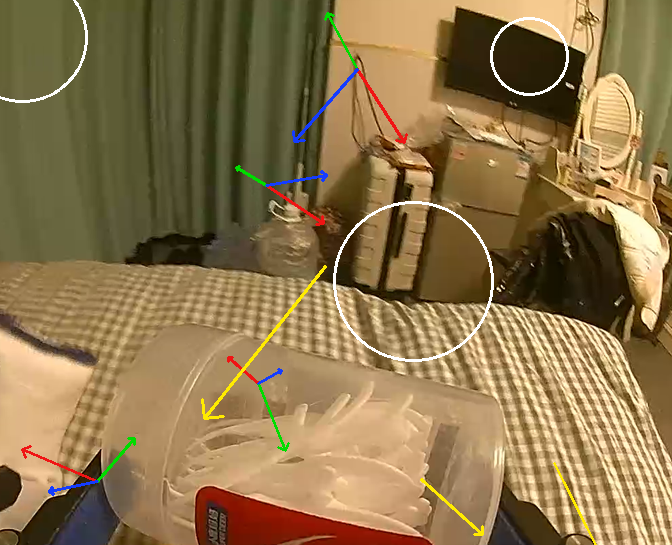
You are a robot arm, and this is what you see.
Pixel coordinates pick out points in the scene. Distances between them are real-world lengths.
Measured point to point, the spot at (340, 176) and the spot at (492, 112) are 85.7 cm apart.
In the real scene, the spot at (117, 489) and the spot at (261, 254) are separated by 153.5 cm, point to point.
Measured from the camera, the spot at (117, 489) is 8.0 cm away.
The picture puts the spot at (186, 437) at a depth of 8.3 cm.
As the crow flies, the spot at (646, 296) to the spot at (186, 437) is 125.7 cm.
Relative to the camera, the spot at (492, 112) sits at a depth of 190.8 cm.
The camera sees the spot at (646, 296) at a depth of 94.8 cm.
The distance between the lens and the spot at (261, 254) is 159.2 cm.
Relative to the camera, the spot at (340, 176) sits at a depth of 211.1 cm.
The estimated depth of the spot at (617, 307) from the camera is 102.2 cm.
